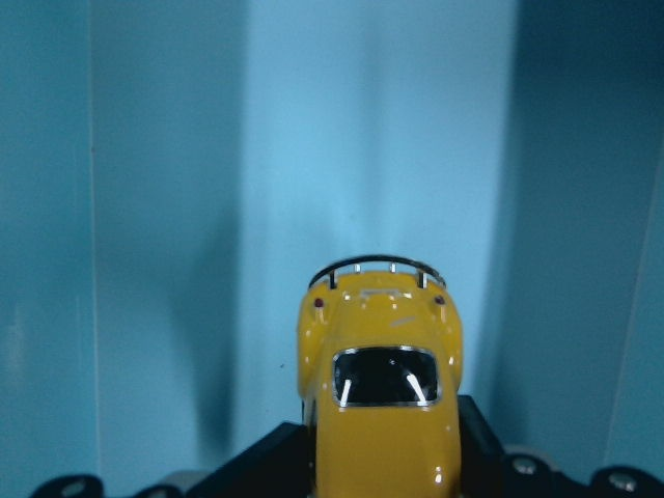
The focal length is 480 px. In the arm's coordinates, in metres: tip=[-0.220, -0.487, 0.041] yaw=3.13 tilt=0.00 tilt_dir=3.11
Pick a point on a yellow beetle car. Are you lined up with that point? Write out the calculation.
Yellow beetle car: at (379, 327)
Spot straight below the gripper: (362, 377)
Offset right in the image ≈ 0.002 m
Offset up in the image ≈ 0.039 m
Image right, in the arm's axes = (cos(yaw), sin(yaw)) = (cos(3.13), sin(3.13)) = (-1.000, 0.012)
Image up, in the arm's axes = (-sin(yaw), cos(yaw)) = (-0.012, -1.000)
Move = offset right × image right + offset up × image up = 0.002 × (-1.000, 0.012) + 0.039 × (-0.012, -1.000) = (-0.002, -0.039) m
Goal = tip + move = (-0.220, -0.487) + (-0.002, -0.039) = (-0.222, -0.526) m
Distance to move = √((-0.002)² + (-0.039)²) = 0.039 m
Lined up (within 0.02 m)? 0.039 ≥ 0.02, so no
